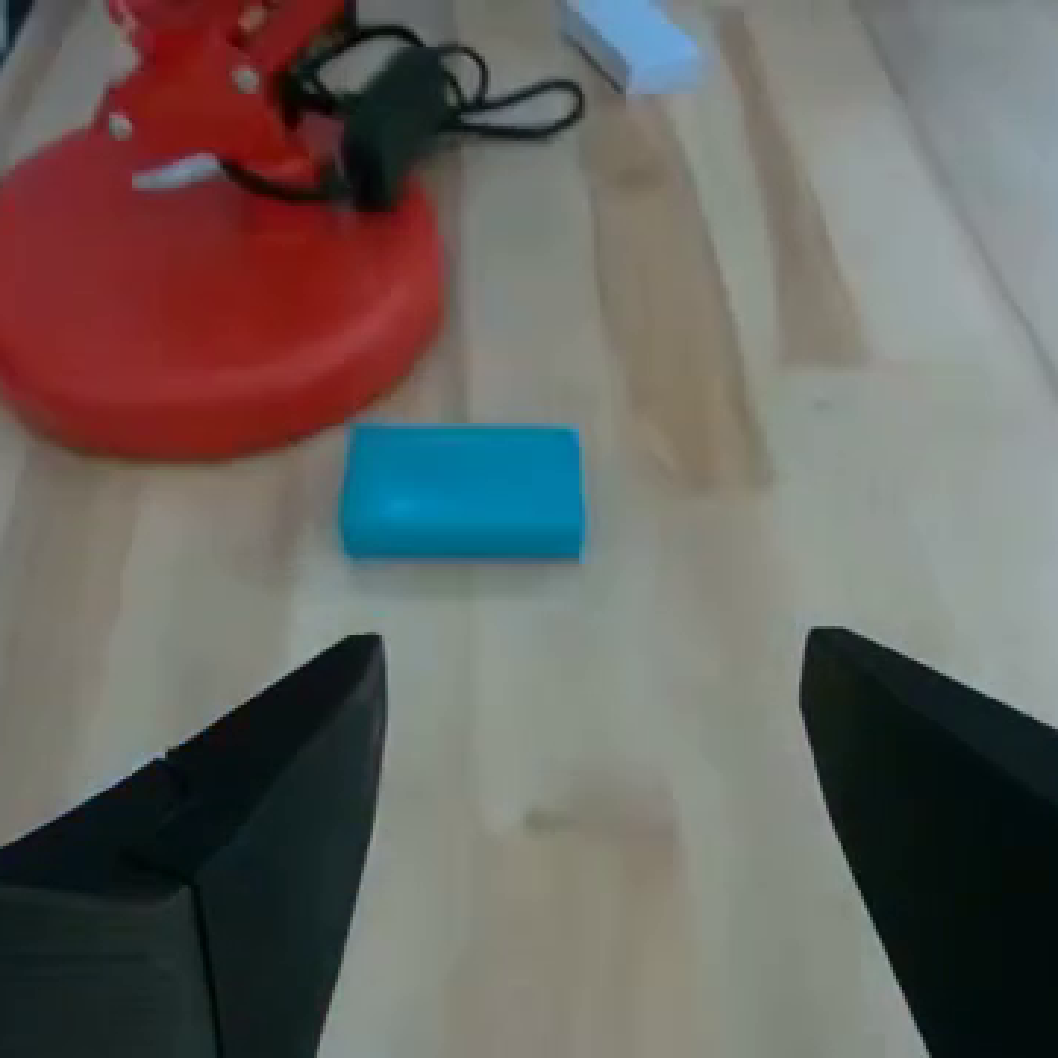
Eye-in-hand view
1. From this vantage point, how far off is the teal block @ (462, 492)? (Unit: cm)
24.8
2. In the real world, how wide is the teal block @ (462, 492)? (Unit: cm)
3.8
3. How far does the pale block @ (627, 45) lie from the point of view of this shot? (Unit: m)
0.387
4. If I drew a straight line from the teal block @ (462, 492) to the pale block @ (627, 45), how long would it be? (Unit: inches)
9.4
